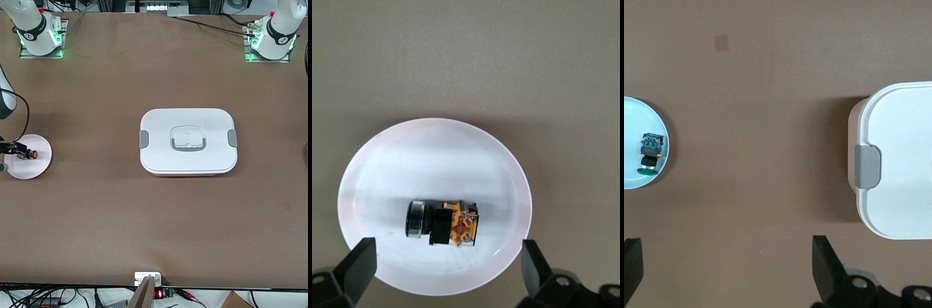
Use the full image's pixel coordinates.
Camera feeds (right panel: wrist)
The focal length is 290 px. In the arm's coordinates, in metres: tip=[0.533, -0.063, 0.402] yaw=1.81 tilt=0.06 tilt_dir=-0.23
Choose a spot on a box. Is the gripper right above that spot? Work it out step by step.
Box: at (923, 167)
Going straight down, the gripper lands at: (747, 135)
Error right in the picture: about 0.261 m
Error up in the picture: about -0.029 m
Picture right, in the arm's axes = (cos(yaw), sin(yaw)) = (cos(1.81), sin(1.81)) = (-0.237, 0.972)
Picture up, in the arm's axes = (-sin(yaw), cos(yaw)) = (-0.972, -0.237)
Move = error right * picture right + error up * picture up = 0.261 * (-0.237, 0.972) + (-0.029) * (-0.972, -0.237) = (-0.034, 0.261) m
Target = tip + move = (0.533, -0.063) + (-0.034, 0.261) = (0.499, 0.198) m
Distance to move = sqrt((-0.034)^2 + 0.261^2) = 0.263 m
Lined up (within 0.02 m)? 0.263 >= 0.02, so no
